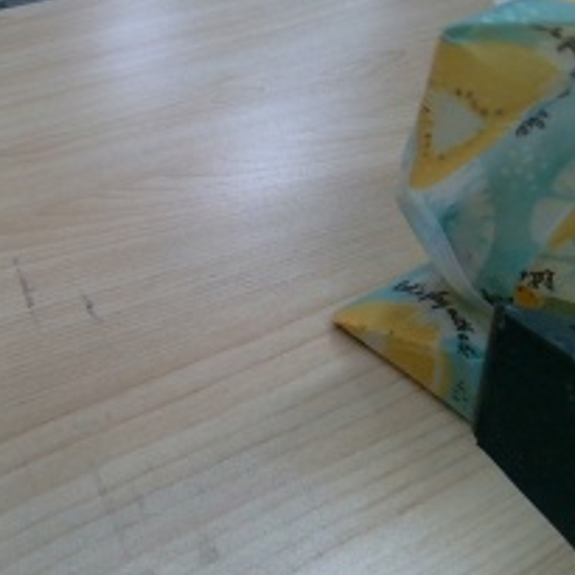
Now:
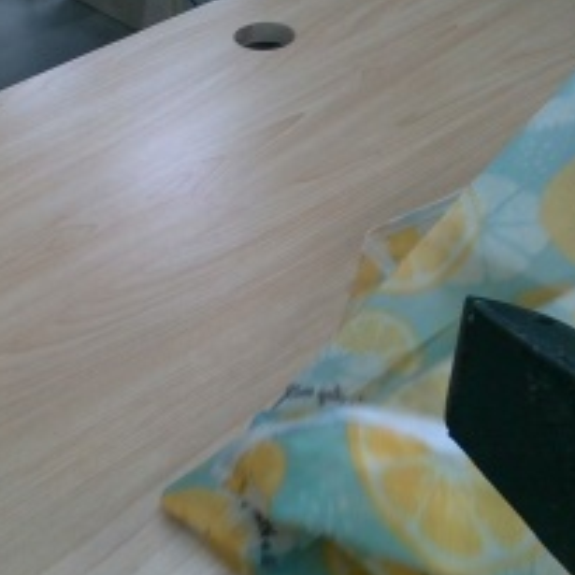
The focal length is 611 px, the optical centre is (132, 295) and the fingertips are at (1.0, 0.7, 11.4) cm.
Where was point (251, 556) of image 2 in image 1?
[445, 347]
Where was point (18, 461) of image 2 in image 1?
[175, 264]
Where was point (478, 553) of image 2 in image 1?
out of view
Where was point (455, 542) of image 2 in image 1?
out of view
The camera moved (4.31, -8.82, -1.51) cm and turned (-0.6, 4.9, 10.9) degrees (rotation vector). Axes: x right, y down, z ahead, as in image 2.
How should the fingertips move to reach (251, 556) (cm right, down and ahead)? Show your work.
Same point in image 1: (445, 347)
Lens distortion: small
Corrected for the turn = (445, 347) rotated by (0.6, -4.9, -10.9) degrees = (385, 286)
Shift in y = 286 - 556 = -270 px
Pixels from centre = 286 - 295 = -9 px
Depth = (focal length * move down - pixels from centre * move ahead) / shift = (611 * (-8.82) - (-9) * (-1.51)) / (-270) = (-5389.02 - 13.59) / (-270) = -5402.61 / (-270) = 20.0 cm
Right of the camera = (x - centre x) * depth / focal length = (251 - 132) * 20.0 / 611 = 3.9 cm
Down from the camera = (y - centre y) * depth / focal length = (556 - 295) * 20.0 / 611 = 8.5 cm
From the fingertips = (right, down, depth) - fingertips = (3.9, 8.5, 20.0) - (1.0, 0.7, 11.4) = (2.9, 7.8, 8.6) cm
Between the fingers? no
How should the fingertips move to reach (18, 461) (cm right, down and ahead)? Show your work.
Same point in image 1: (175, 264)
Lens distortion: small
Corrected for the turn = (175, 264) rotated by (0.6, -4.9, -10.9) degrees = (116, 255)
Shift in y = 255 - 461 = -206 px
Pixels from centre = 255 - 295 = -40 px
Depth = (focal length * move down - pixels from centre * move ahead) / shift = (611 * (-8.82) - (-40) * (-1.51)) / (-206) = (-5389.02 - 60.4) / (-206) = -5449.42 / (-206) = 26.5 cm
Right of the camera = (x - centre x) * depth / focal length = (18 - 132) * 26.5 / 611 = -4.9 cm
Down from the camera = (y - centre y) * depth / focal length = (461 - 295) * 26.5 / 611 = 7.2 cm
From the fingertips = (right, down, depth) - fingertips = (-4.9, 7.2, 26.5) - (1.0, 0.7, 11.4) = (-5.9, 6.5, 15.1) cm
Between the fingers? no
